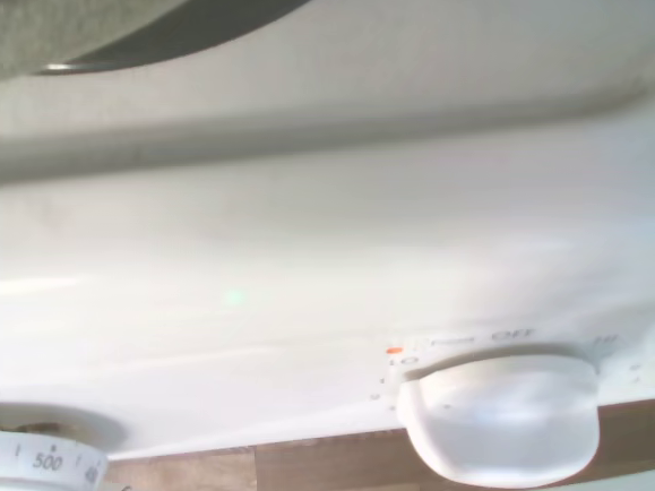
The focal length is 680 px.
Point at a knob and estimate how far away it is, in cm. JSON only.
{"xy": [508, 421], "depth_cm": 15.5}
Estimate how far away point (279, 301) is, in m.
0.127
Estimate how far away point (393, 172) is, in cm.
12.0
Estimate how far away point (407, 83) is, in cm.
13.2
